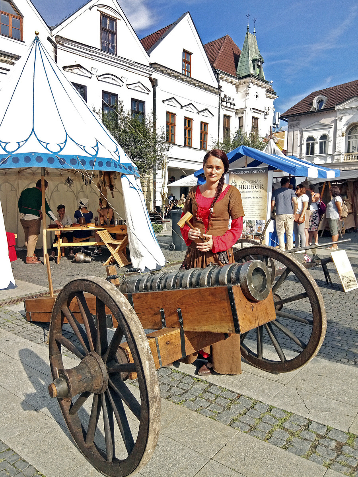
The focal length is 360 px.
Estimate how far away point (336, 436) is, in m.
2.26
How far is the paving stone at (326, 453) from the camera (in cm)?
210.5
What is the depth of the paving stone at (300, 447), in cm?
215.4
